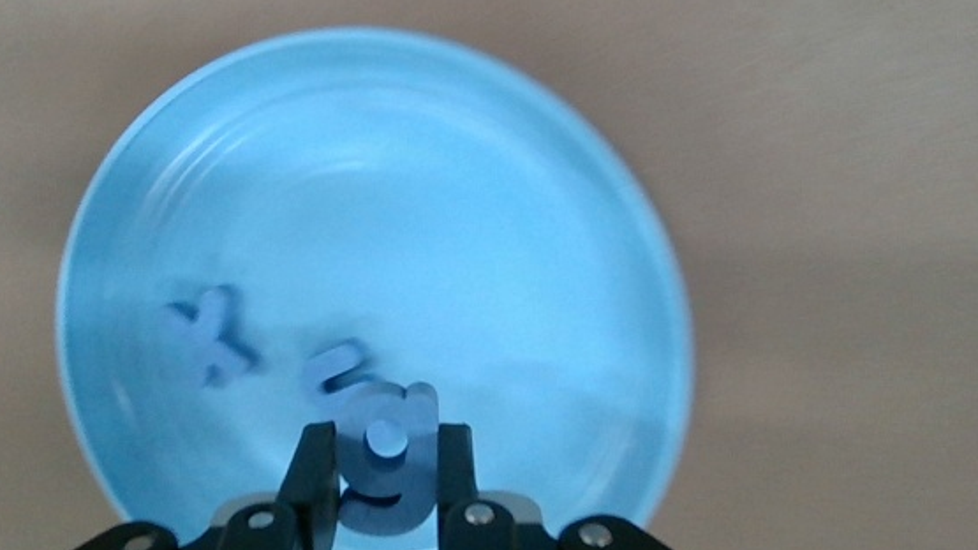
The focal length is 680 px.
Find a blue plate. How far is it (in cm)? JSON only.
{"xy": [376, 191], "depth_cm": 22.5}
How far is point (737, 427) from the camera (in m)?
0.22
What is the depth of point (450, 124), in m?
0.21
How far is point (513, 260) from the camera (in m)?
0.22
